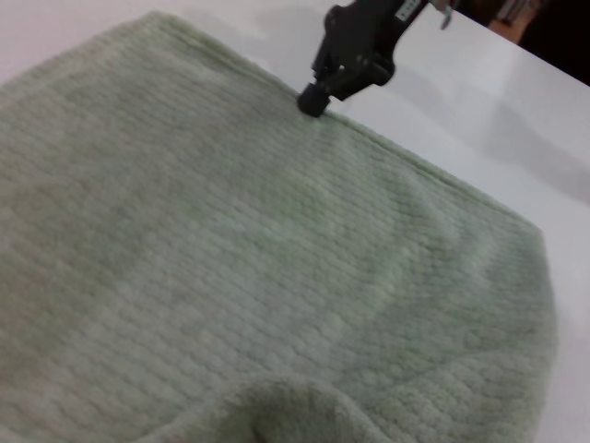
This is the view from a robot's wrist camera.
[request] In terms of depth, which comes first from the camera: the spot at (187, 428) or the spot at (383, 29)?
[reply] spot at (187, 428)
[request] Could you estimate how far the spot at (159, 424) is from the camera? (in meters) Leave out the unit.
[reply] 0.255
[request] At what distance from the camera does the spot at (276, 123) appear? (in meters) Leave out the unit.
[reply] 0.425
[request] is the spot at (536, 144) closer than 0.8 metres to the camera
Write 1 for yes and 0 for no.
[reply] 1
